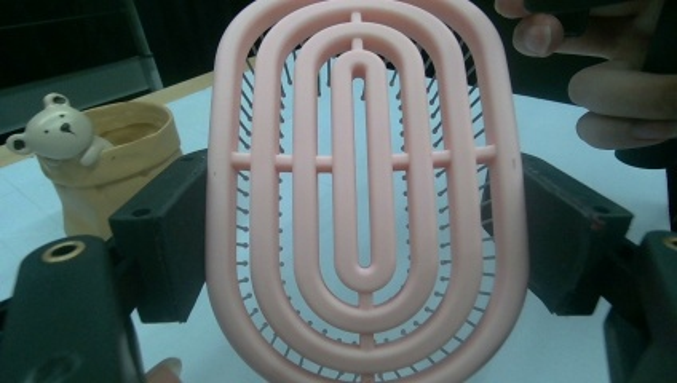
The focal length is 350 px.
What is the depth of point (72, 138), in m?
0.171
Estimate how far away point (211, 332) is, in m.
0.188
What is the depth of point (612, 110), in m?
0.148
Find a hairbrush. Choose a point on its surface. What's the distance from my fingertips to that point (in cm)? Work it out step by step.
Where the fingertips would meet: pixel (354, 177), depth ≈ 10.8 cm
Hairbrush: pixel (368, 276), depth ≈ 7.5 cm
Ahead = object depth - fingertip depth = 7.5 - 10.8 = -3.3 cm
Right of the fingertips ≈ 0.2 cm
Down from the fingertips ≈ 2.3 cm
Distance = sqrt(ahead^2 + right^2 + down^2) = sqrt((-3.3)^2 + 0.2^2 + 2.3^2) = 4.0 cm
